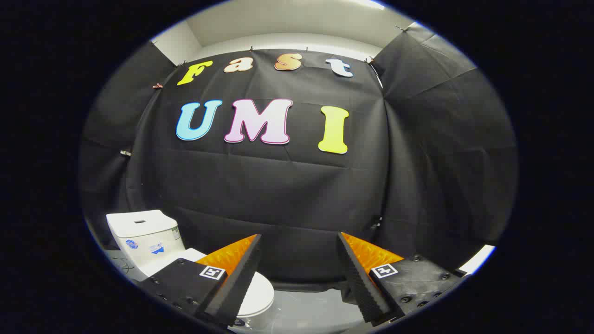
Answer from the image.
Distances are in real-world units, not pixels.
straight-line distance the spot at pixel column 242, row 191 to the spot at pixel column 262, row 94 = 27 inches
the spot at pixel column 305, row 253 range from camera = 29 inches
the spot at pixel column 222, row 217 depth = 28 inches
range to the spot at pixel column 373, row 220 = 32 inches
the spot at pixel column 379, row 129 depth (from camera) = 34 inches
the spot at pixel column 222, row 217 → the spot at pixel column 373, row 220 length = 34 inches
